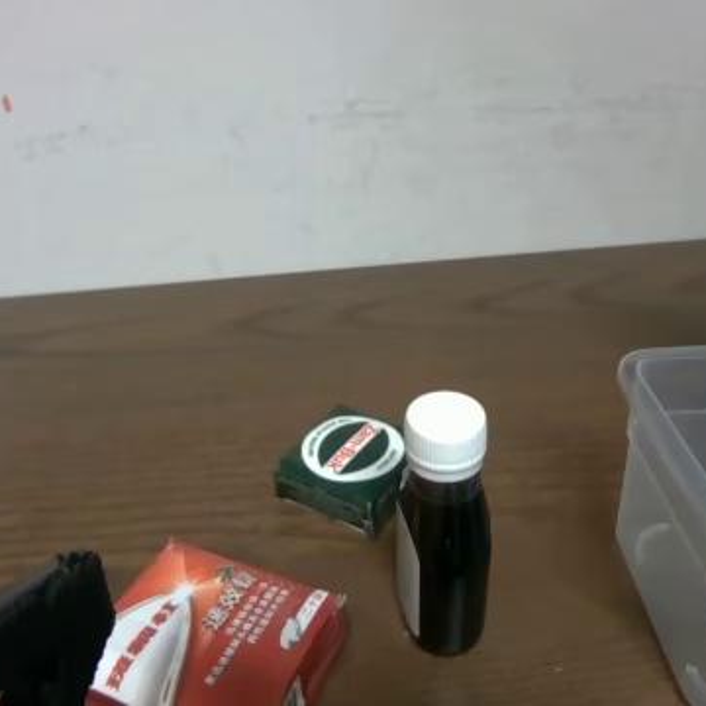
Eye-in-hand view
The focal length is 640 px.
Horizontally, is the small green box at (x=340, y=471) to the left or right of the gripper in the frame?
left
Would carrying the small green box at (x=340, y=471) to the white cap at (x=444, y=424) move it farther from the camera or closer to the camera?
closer
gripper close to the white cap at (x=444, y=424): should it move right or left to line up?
right
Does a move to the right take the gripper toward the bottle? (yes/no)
yes
